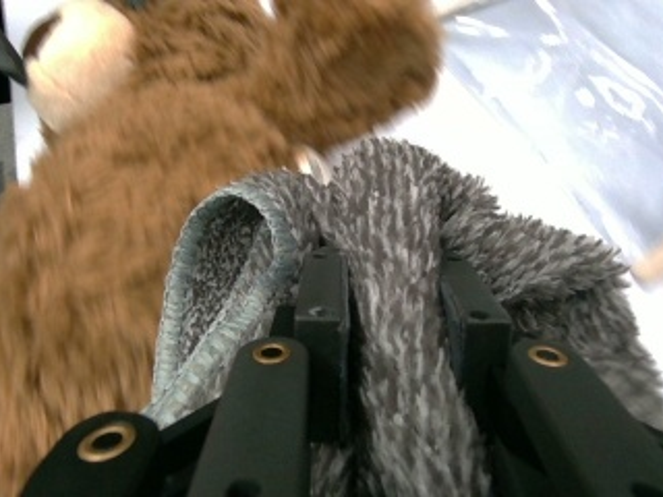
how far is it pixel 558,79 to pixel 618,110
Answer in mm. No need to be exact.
43
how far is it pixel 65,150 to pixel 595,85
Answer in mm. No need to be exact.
299
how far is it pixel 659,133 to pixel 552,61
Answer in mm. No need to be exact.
87
